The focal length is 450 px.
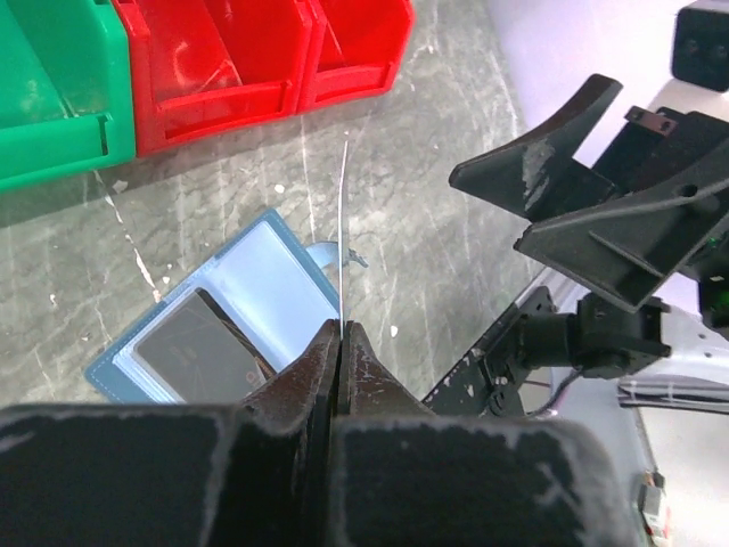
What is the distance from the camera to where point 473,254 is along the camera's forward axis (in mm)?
513

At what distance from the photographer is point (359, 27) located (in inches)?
15.17

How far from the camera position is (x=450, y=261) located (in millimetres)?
478

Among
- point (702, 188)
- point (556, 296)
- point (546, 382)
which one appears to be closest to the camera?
point (702, 188)

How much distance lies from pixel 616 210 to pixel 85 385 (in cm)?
28.3

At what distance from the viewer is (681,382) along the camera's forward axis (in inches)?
27.89

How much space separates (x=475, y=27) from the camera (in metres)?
0.60

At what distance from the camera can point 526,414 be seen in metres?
0.54

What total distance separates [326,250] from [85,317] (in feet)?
0.58

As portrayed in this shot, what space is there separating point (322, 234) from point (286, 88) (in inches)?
4.49

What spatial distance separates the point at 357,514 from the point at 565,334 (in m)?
0.51

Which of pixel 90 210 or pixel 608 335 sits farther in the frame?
pixel 608 335

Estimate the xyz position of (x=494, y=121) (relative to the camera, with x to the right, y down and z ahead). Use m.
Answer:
(0.177, -0.208, 0.597)

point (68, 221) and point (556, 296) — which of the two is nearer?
point (68, 221)

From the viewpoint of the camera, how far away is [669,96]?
275 mm

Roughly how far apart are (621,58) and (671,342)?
0.41 meters

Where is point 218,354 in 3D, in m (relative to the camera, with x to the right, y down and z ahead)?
(-0.089, 0.048, 0.274)

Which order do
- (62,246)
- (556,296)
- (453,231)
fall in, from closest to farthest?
(62,246) → (453,231) → (556,296)

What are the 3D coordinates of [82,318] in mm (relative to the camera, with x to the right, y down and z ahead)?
(-151, 23, 237)

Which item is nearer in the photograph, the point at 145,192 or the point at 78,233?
the point at 78,233

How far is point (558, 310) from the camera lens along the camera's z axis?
2.019 ft

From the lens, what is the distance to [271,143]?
339mm

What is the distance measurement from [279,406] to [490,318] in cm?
46.9
